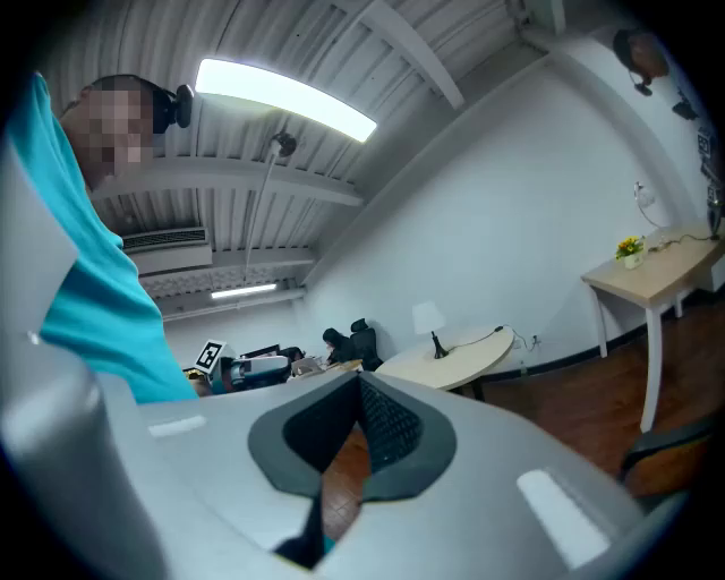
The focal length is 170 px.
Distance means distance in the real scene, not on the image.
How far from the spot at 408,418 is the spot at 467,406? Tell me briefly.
About 2.7 cm apart.
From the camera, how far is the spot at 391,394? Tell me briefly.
7.5 cm, roughly.
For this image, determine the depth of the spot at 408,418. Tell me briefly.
Its depth is about 6.1 cm.
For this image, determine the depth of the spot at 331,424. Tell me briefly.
It's roughly 7.6 cm from the lens.
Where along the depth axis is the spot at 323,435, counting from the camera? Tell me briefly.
That's 7.0 cm.
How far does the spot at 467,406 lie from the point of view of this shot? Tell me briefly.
Maybe 5.8 cm.
